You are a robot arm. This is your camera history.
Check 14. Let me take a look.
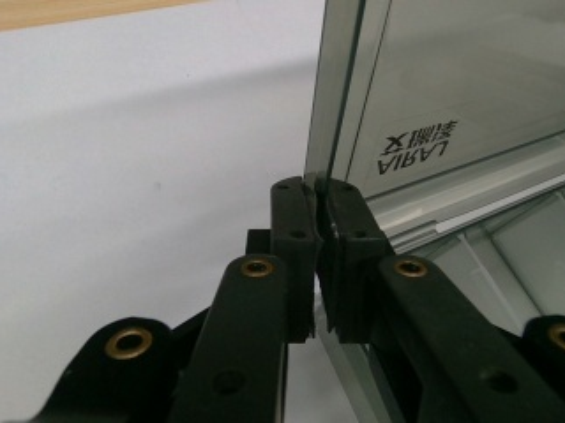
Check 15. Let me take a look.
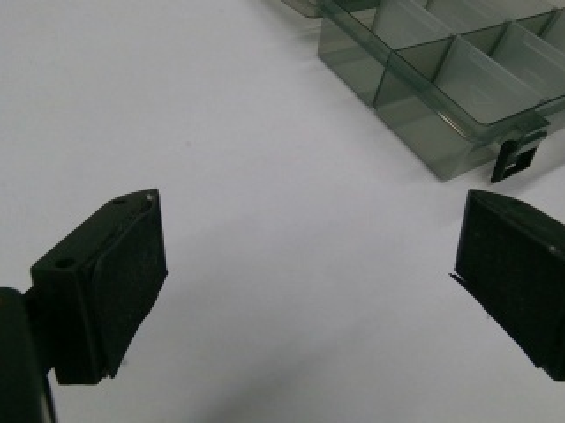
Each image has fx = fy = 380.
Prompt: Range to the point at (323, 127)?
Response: 0.221 m

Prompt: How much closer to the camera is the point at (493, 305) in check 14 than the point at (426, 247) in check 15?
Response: 0.061 m

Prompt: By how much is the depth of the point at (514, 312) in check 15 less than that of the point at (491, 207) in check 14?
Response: 0.051 m

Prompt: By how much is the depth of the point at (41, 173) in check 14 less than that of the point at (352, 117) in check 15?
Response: 0.067 m

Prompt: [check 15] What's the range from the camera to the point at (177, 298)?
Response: 0.153 m

